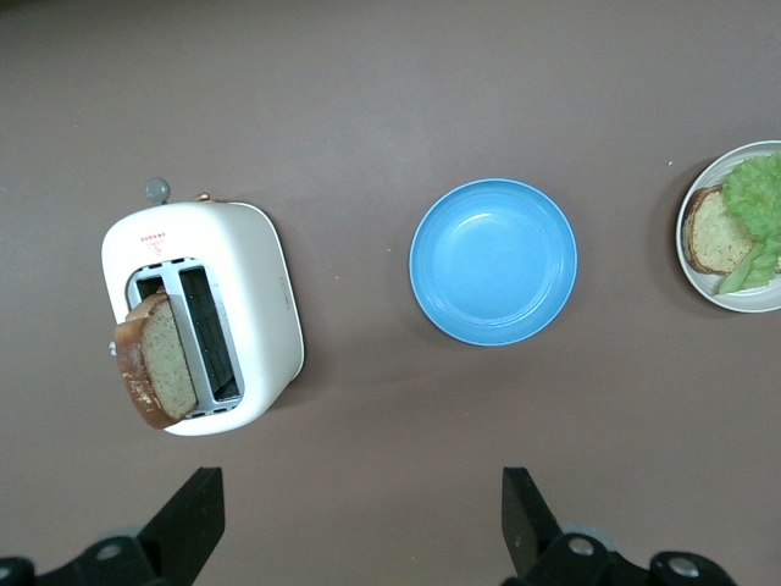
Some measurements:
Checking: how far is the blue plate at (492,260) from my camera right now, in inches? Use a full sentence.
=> Looking through the camera, the blue plate at (492,260) is about 23 in away.
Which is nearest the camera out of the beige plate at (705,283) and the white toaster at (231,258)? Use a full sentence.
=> Depth-wise, of the beige plate at (705,283) and the white toaster at (231,258), the nearer is the white toaster.
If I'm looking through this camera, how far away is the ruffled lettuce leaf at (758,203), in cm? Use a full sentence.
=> From where the picture was taken, the ruffled lettuce leaf at (758,203) is about 54 cm away.
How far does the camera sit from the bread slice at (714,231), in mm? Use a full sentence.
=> The z-distance from the camera to the bread slice at (714,231) is 554 mm.
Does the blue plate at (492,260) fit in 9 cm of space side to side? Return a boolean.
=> false
